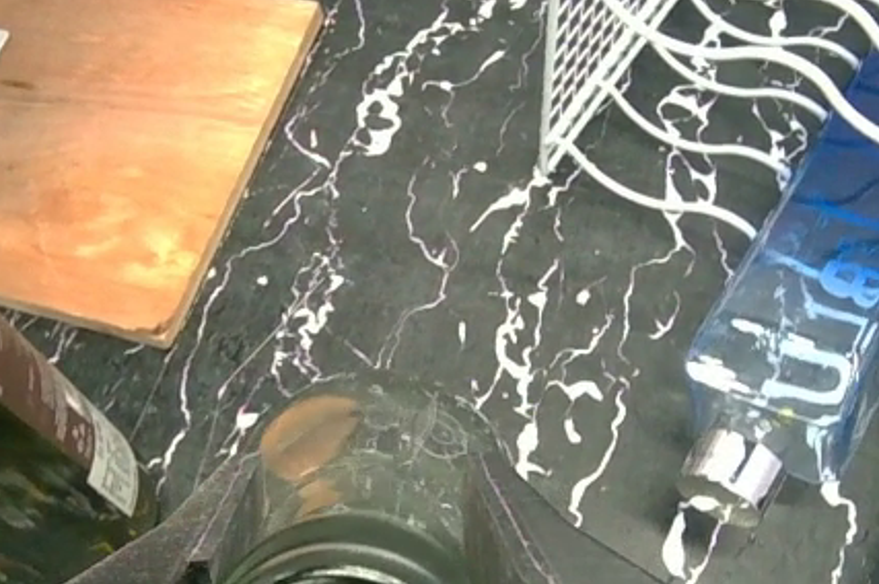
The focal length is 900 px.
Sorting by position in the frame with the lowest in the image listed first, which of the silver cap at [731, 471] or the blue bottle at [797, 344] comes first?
the silver cap
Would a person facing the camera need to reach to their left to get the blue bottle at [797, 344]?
yes
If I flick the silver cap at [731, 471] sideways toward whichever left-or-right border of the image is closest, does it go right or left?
right
